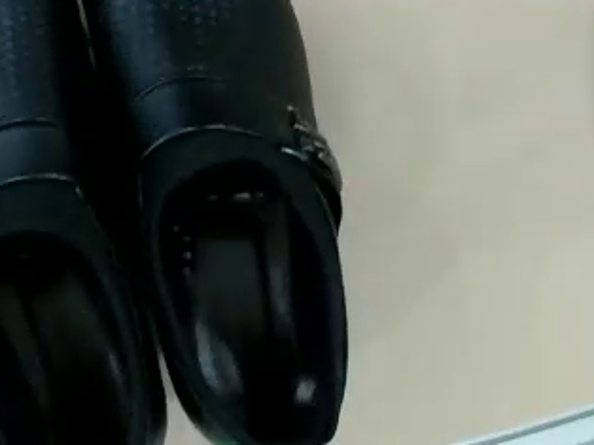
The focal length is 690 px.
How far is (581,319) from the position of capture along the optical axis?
365mm

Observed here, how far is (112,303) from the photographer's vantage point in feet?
0.691

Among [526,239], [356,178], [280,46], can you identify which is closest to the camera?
[280,46]

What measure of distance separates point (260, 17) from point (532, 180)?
0.174m

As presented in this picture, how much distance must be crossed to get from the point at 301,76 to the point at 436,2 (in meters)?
0.103

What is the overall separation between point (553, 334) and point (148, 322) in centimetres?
23.9

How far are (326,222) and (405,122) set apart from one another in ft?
0.371

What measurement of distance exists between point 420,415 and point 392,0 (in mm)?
210

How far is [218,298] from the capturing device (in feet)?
0.747

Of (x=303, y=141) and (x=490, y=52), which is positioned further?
(x=490, y=52)

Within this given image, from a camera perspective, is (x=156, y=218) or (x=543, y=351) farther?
(x=543, y=351)

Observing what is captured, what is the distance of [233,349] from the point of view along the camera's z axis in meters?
0.230

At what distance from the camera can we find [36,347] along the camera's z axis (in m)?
0.217

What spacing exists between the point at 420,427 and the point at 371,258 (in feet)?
0.315

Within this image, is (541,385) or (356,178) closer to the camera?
(356,178)

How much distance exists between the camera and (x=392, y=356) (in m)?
0.339

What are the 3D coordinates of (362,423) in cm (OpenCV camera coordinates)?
(3.4, 10.2, 33.9)

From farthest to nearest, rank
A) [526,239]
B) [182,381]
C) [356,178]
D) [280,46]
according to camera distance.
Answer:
[526,239] > [356,178] > [280,46] > [182,381]

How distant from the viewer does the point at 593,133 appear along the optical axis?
0.355 meters

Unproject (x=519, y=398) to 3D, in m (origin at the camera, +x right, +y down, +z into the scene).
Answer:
(0.126, 0.095, 0.361)

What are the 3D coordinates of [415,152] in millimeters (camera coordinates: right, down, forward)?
(58, -35, 331)

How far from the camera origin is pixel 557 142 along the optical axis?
0.350 meters

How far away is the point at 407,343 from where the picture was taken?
34.1 cm
